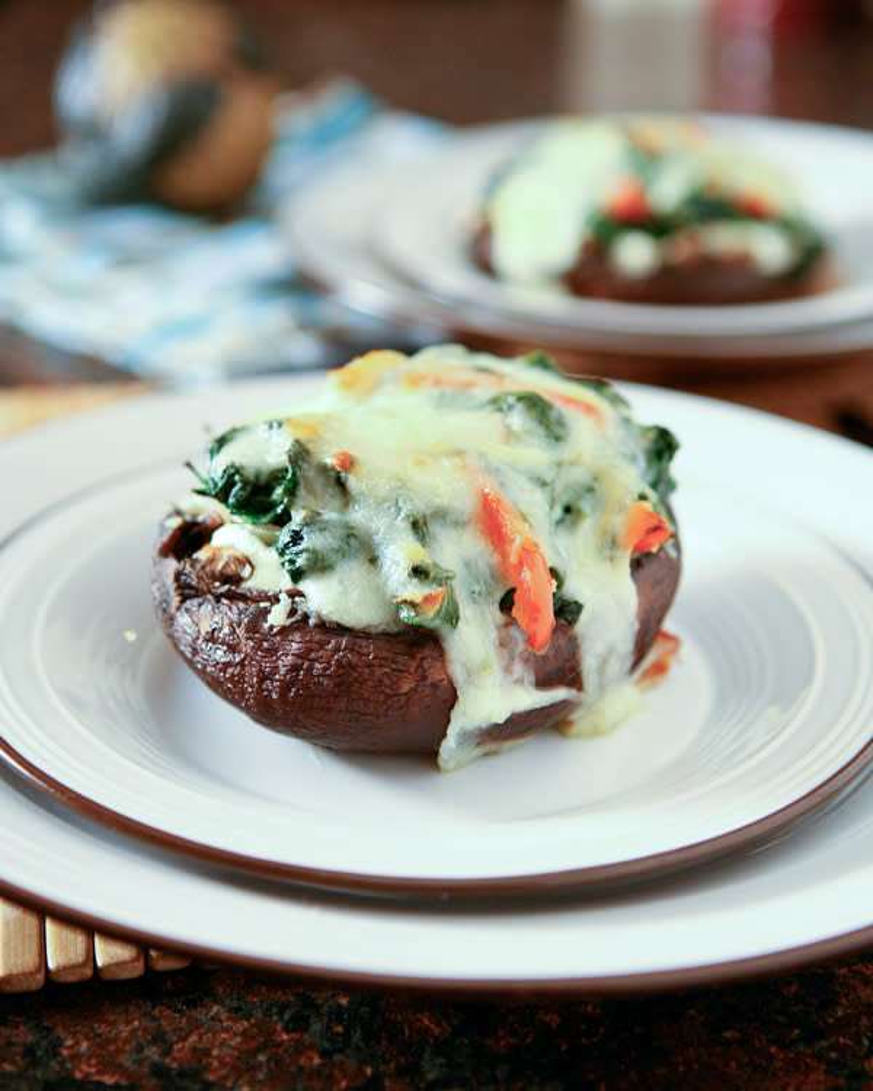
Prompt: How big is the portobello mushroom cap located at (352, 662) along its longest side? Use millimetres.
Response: 84 mm.

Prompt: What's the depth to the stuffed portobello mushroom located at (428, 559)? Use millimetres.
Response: 382 mm.

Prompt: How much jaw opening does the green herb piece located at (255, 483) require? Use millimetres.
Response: 18 mm.

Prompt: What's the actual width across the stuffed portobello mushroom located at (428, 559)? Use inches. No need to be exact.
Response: 4 in.

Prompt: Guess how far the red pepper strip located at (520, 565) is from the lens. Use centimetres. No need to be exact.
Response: 39 cm.

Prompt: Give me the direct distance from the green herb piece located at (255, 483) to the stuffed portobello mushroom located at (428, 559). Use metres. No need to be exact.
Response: 0.04 m.

